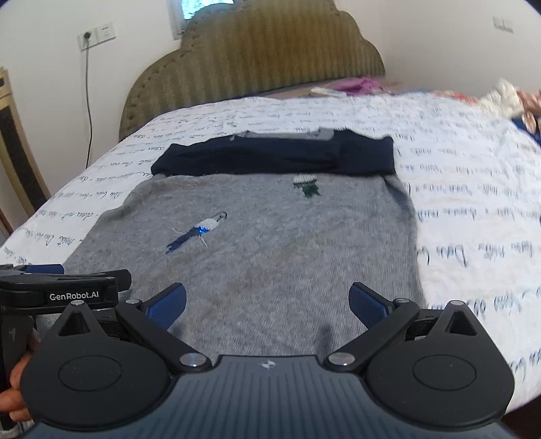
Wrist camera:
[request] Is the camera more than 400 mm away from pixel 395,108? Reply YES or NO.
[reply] YES
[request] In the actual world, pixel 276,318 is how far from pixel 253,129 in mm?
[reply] 483 mm
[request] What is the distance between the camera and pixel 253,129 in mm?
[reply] 560 mm
